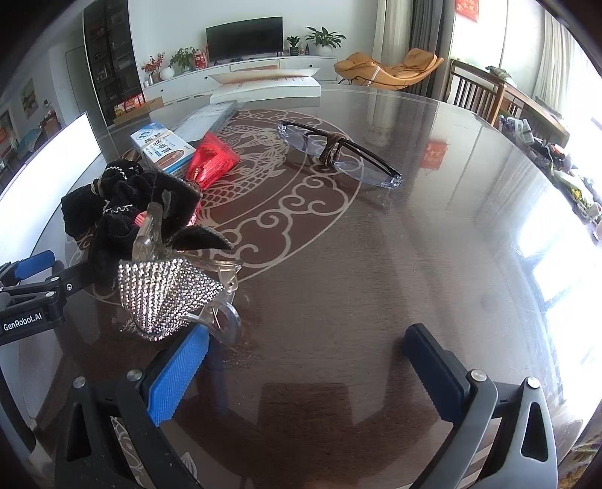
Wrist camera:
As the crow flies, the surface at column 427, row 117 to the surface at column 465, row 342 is 16in.
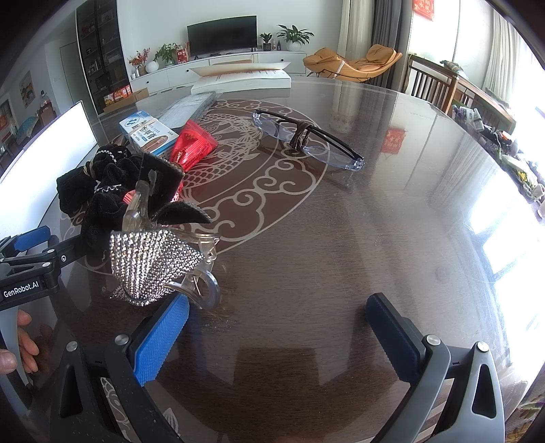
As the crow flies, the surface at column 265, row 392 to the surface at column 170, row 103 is 19in.
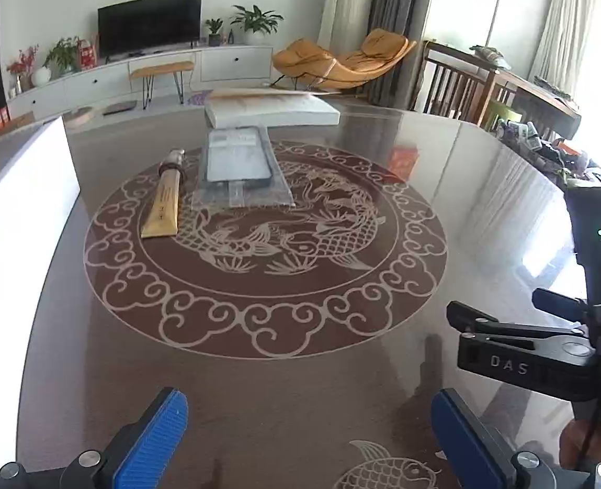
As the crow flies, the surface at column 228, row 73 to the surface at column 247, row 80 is 8in.
